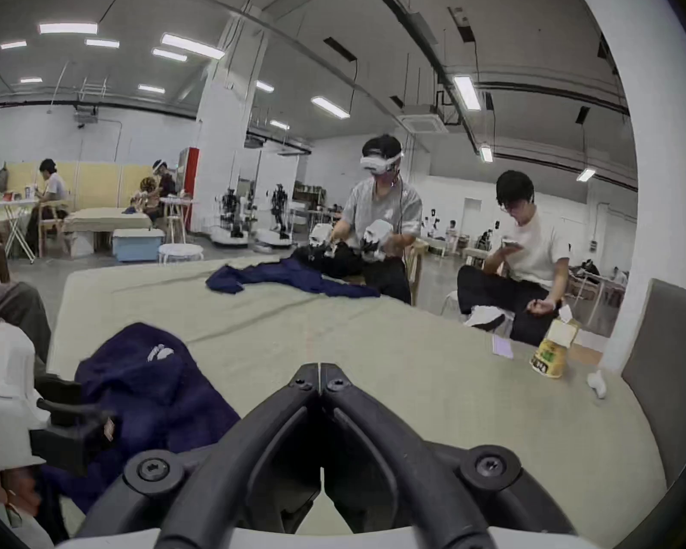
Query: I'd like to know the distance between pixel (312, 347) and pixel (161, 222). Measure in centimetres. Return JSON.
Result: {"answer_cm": 328}
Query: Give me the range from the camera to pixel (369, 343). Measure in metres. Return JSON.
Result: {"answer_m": 0.65}
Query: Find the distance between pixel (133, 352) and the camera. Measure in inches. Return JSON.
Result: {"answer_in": 12}
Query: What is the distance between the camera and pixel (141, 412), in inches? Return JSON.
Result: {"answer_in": 8}
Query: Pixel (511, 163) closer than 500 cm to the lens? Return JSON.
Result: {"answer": false}
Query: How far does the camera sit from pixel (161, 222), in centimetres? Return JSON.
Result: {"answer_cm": 266}
